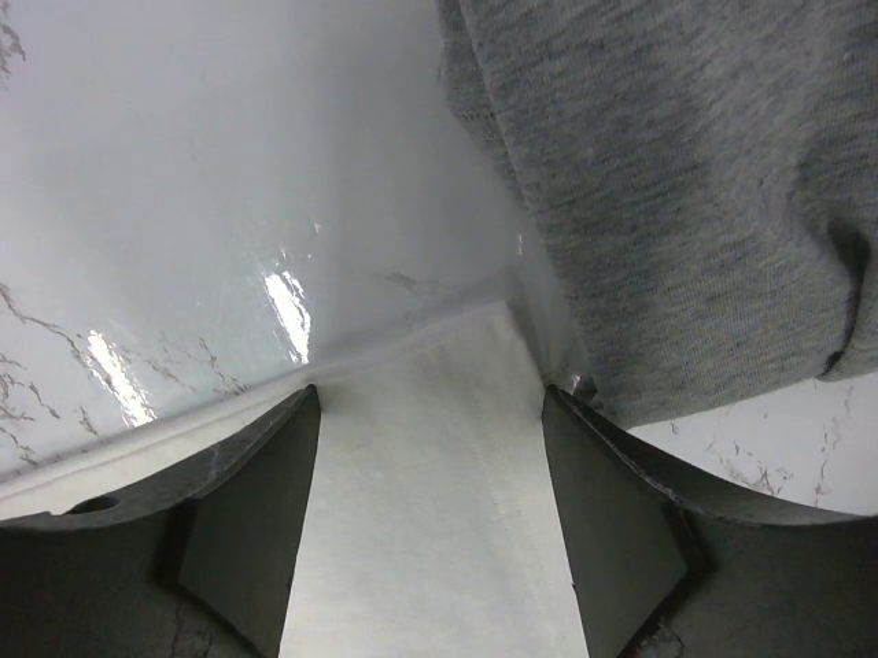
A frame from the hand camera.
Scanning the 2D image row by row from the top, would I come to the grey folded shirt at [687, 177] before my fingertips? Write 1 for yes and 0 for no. 1
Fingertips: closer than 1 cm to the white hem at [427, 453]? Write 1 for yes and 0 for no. 0
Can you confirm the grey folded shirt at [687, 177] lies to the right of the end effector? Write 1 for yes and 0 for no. 1
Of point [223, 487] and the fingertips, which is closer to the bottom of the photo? point [223, 487]
